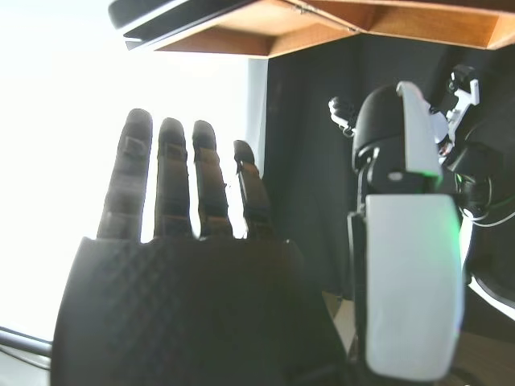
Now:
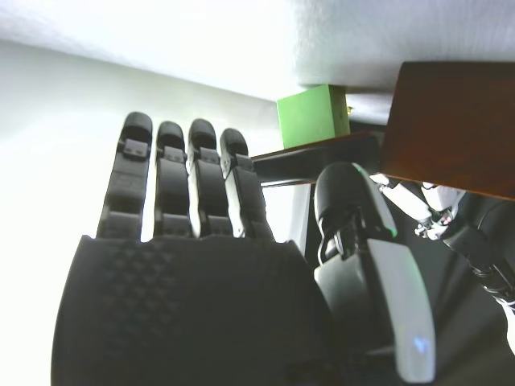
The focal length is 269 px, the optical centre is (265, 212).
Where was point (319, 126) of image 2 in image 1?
out of view
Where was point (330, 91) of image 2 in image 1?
out of view
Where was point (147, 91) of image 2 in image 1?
out of view
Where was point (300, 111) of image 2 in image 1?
out of view
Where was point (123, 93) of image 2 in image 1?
out of view
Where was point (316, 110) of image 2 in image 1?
out of view
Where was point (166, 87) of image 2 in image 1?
out of view
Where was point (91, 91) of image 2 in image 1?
out of view
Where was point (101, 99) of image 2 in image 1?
out of view
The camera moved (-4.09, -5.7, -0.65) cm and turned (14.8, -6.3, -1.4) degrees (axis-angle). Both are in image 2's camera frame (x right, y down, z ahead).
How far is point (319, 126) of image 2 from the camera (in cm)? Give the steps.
Match in image 1: out of view, so can't triangulate
Depth by eye ≈ 28.3 cm
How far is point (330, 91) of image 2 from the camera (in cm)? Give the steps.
Match in image 1: out of view, so can't triangulate
Depth by eye ≈ 27.0 cm
